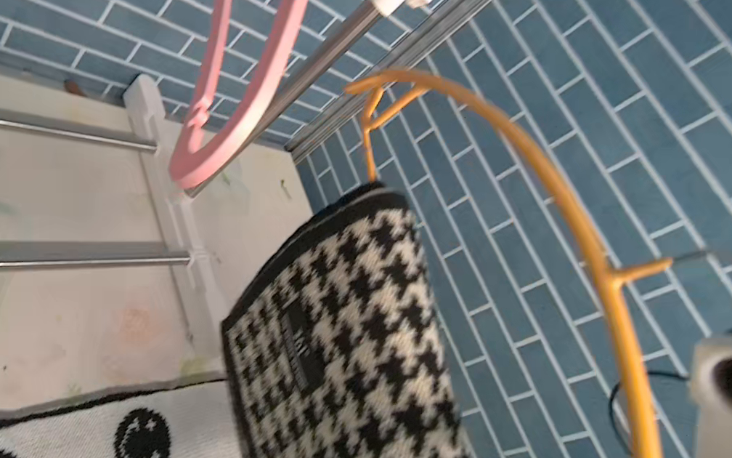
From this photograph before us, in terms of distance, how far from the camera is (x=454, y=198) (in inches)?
33.23

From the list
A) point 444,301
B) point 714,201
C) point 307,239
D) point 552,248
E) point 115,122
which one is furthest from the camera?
point 444,301

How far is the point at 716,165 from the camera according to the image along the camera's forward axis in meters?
0.688

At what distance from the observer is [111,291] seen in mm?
500

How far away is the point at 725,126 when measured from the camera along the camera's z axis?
0.686 m

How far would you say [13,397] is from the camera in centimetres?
37.7

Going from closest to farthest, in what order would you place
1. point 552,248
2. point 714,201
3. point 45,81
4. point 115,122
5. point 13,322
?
point 13,322 < point 45,81 < point 115,122 < point 714,201 < point 552,248

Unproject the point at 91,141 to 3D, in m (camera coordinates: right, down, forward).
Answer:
(-0.353, -0.105, 0.562)

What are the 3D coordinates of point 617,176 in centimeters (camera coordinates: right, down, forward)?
(31.3, -6.6, 73.5)

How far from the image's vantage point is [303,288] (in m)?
0.337

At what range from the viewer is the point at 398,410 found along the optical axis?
287 millimetres

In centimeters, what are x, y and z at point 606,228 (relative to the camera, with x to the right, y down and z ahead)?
(30.1, -0.1, 74.0)

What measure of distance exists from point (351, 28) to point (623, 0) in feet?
1.453

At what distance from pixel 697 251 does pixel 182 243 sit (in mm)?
619

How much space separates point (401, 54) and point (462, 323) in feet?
1.417

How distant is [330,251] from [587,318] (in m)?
0.526

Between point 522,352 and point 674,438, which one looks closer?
point 674,438

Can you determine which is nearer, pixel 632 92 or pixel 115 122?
pixel 115 122

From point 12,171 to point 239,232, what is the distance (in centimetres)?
33.1

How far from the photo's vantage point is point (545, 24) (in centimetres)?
78.6

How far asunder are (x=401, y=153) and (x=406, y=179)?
0.150 feet

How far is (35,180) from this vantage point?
47.7 centimetres

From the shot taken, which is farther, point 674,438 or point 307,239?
point 674,438
